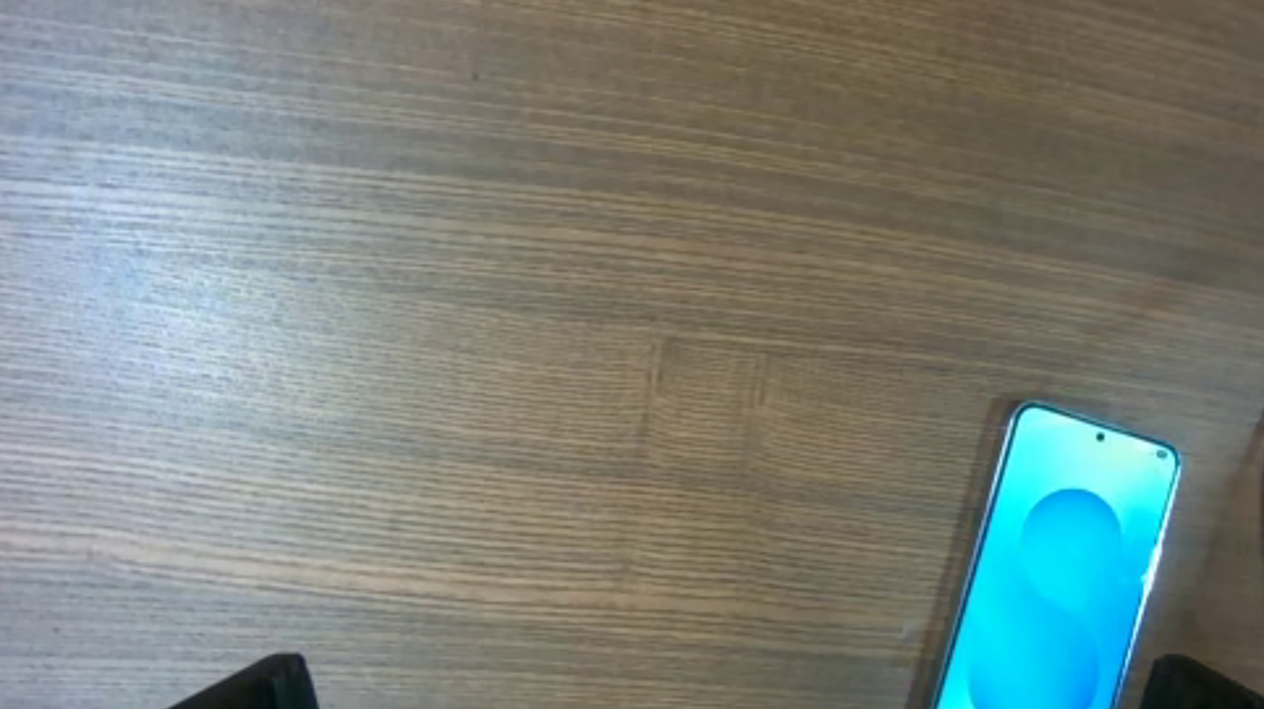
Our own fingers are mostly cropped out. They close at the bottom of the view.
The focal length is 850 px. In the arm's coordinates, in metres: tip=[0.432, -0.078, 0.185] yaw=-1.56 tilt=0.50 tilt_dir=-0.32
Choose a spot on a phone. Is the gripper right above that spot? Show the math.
Phone: at (1063, 566)
Going straight down, the gripper lands at: (633, 505)
Gap right in the picture ~ 0.157 m
Gap up in the picture ~ -0.024 m
Picture right, in the arm's axes = (cos(yaw), sin(yaw)) = (cos(-1.56), sin(-1.56)) = (0.011, -1.000)
Picture up, in the arm's axes = (-sin(yaw), cos(yaw)) = (1.000, 0.011)
Move = gap right * picture right + gap up * picture up = 0.157 * (0.011, -1.000) + (-0.024) * (1.000, 0.011) = (-0.022, -0.157) m
Target = tip + move = (0.432, -0.078) + (-0.022, -0.157) = (0.410, -0.235) m
Length of the move = sqrt((-0.022)**2 + (-0.157)**2) = 0.159 m
Lined up (within 0.02 m)? 0.159 >= 0.02, so no
